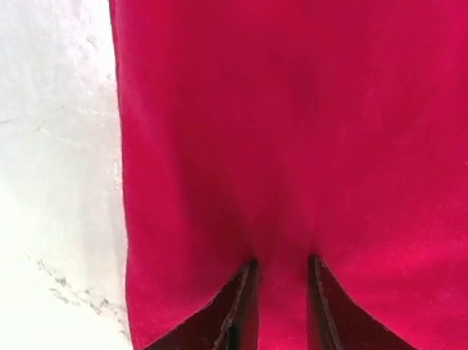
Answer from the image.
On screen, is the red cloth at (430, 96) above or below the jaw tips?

In the photo, the red cloth at (430, 96) is above the jaw tips.

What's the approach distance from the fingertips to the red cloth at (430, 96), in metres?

That'd be 0.018 metres.

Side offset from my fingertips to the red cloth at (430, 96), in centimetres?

Approximately 3.7 centimetres right.

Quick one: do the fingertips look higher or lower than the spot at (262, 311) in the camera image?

The fingertips are higher in the camera image.

